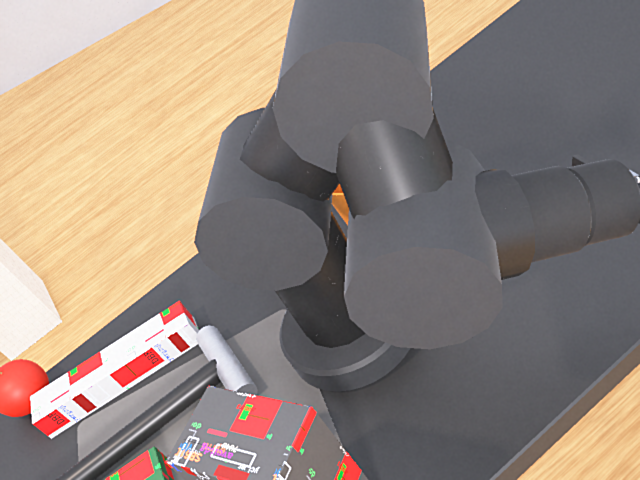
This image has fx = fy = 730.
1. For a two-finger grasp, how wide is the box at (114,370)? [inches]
2.1
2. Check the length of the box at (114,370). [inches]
8.2
